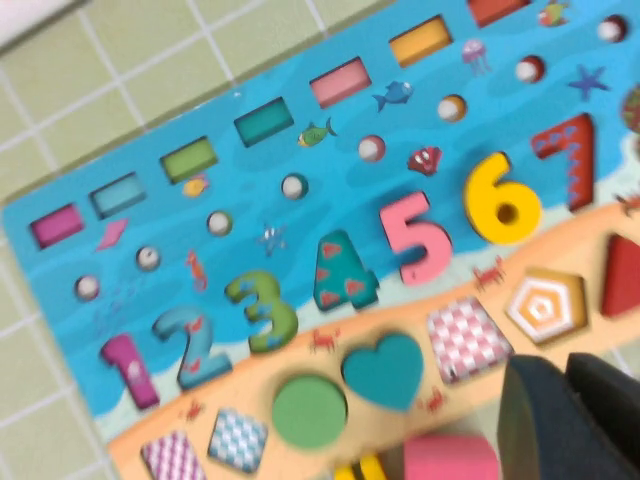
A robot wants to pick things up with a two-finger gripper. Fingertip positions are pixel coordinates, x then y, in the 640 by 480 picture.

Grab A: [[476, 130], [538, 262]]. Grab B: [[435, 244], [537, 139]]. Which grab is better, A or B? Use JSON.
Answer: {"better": "A", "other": "blocked"}

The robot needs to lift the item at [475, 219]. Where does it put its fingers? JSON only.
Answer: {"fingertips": [[492, 134], [499, 265]]}

